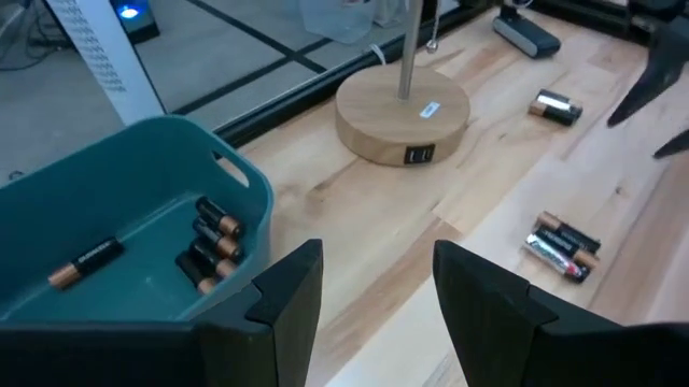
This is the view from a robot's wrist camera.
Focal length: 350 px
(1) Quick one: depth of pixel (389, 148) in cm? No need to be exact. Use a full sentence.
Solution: The camera depth at pixel (389, 148) is 33 centimeters.
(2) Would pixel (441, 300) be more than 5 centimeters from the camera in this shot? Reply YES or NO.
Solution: YES
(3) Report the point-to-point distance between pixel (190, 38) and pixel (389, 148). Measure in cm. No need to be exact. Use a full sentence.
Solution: A string stretched from pixel (190, 38) to pixel (389, 148) would measure 246 centimeters.
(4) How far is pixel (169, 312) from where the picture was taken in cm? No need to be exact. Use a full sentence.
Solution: Pixel (169, 312) appears at a camera distance of 25 centimeters.
